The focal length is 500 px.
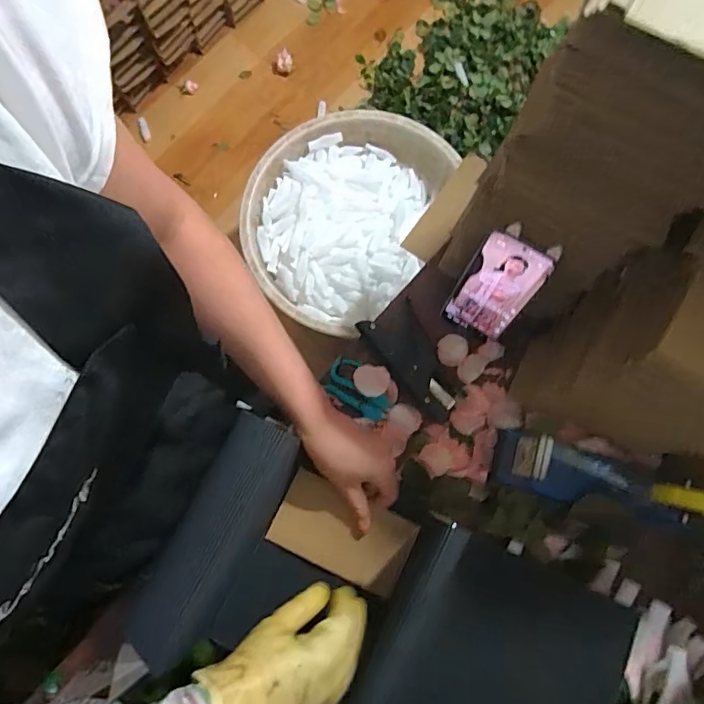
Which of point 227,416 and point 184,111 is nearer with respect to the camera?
point 227,416

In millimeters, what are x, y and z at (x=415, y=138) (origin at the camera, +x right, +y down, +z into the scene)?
(154, -518, 1203)

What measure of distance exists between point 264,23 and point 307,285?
45.24 inches

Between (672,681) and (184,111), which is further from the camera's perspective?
(184,111)

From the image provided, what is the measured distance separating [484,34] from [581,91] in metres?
1.600

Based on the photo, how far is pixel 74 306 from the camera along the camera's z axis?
216 millimetres

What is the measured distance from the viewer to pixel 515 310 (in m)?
0.555

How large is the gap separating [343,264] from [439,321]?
614 mm

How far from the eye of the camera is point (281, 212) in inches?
48.37

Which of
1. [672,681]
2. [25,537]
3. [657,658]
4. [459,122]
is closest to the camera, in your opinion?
[25,537]

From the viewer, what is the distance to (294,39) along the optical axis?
5.726 ft

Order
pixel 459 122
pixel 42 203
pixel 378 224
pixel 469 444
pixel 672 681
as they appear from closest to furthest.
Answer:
pixel 42 203 < pixel 672 681 < pixel 469 444 < pixel 378 224 < pixel 459 122

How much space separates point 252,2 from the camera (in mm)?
1710

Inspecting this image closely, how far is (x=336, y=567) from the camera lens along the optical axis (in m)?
0.512

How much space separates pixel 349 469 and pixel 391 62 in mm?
1635

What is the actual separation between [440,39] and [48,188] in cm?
183.7

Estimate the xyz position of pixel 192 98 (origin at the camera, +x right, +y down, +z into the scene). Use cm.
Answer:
(-54.2, -86.3, 169.1)

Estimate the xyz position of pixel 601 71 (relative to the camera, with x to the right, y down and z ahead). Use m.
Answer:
(0.153, -0.173, 0.306)

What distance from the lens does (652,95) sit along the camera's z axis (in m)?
0.301

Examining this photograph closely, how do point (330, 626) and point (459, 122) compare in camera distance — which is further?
point (459, 122)

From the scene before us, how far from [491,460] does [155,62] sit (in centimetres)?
170.2

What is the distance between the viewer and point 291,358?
1.507 ft

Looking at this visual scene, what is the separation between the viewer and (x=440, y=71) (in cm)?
165.6
